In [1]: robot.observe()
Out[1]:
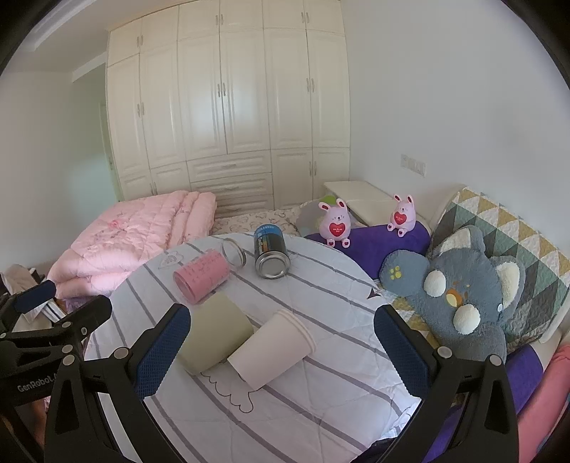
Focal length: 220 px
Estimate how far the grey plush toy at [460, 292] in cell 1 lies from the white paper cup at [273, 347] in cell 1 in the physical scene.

64.0 centimetres

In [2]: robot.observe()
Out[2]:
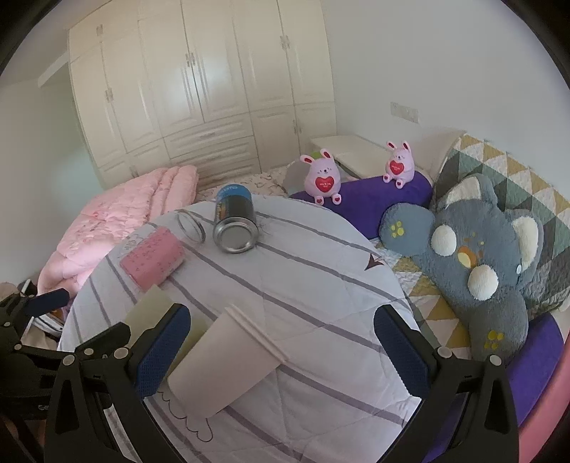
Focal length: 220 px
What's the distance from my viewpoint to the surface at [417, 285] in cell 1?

68.5 centimetres

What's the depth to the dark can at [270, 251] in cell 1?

39.6 centimetres

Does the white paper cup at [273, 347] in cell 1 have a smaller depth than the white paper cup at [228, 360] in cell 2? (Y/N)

N

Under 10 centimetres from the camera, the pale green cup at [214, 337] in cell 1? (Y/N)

N

